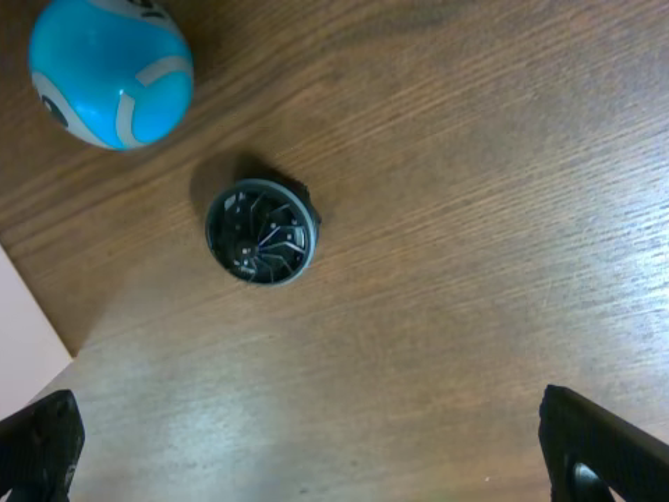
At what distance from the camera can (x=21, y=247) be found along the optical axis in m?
0.26

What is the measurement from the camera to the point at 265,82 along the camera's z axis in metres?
0.20

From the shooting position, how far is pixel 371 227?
8.54 inches

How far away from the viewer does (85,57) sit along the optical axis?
147 mm

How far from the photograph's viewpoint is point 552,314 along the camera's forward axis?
8.72 inches

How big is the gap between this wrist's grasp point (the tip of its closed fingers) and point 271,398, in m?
0.19

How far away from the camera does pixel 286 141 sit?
0.21 m

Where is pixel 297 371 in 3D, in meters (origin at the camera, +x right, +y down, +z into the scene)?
(-0.022, 0.070, 0.262)

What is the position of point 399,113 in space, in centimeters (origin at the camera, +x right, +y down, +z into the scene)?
(2.7, -5.8, 19.4)

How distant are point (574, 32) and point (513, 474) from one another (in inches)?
9.06

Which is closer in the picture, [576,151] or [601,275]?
[576,151]

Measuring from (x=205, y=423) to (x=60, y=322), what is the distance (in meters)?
0.12

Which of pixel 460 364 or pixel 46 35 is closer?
pixel 46 35

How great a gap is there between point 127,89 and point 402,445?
238 millimetres

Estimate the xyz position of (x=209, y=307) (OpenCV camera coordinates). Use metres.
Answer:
(-0.071, 0.032, 0.252)

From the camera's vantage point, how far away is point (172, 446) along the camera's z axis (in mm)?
310

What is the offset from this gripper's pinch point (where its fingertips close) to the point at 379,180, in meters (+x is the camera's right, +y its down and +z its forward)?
(0.028, -0.066, 0.112)

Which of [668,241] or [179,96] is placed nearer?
[179,96]

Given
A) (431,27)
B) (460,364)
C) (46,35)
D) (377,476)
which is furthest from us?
(377,476)

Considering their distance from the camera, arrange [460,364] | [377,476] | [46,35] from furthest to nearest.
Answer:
1. [377,476]
2. [460,364]
3. [46,35]

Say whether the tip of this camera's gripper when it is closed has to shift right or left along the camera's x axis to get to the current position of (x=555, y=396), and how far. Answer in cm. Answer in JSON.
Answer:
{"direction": "right", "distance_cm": 5.0}

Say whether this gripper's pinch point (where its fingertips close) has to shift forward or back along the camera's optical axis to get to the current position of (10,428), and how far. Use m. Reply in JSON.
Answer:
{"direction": "back", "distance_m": 0.020}

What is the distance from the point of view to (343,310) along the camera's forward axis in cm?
23.9

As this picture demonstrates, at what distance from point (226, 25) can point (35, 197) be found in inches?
5.83

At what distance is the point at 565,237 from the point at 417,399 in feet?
0.38

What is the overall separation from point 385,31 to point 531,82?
0.06m

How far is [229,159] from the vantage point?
21.3 centimetres
